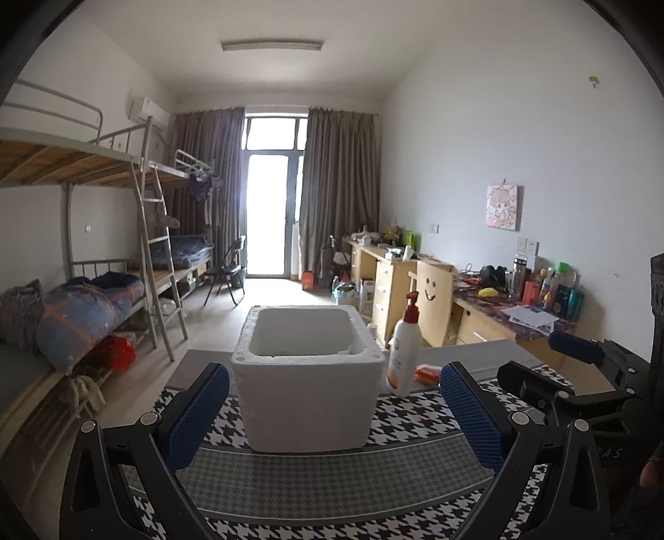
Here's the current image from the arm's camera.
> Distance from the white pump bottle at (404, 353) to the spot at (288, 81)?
It comes to 3.97 m.
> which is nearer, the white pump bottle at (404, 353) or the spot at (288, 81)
The closer one is the white pump bottle at (404, 353).
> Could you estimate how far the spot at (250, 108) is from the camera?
About 3.05 m.
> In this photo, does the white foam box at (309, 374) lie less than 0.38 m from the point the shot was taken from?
yes
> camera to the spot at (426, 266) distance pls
Estimated at 1.32 m.
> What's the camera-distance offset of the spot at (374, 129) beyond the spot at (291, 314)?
3.01 m, approximately.
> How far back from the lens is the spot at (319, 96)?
Maybe 3.13 m.
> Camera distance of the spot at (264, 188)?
It's 3.58 m away.
